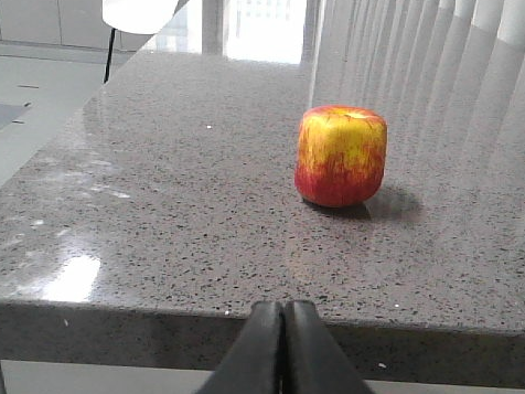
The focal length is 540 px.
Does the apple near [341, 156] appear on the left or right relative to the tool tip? For the apple near [341, 156], it's right.
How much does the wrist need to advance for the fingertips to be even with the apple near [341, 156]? 24.8 centimeters from the fingertips.
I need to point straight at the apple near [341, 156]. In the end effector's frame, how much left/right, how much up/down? Move 4.1 centimeters right and 2.9 centimeters down.
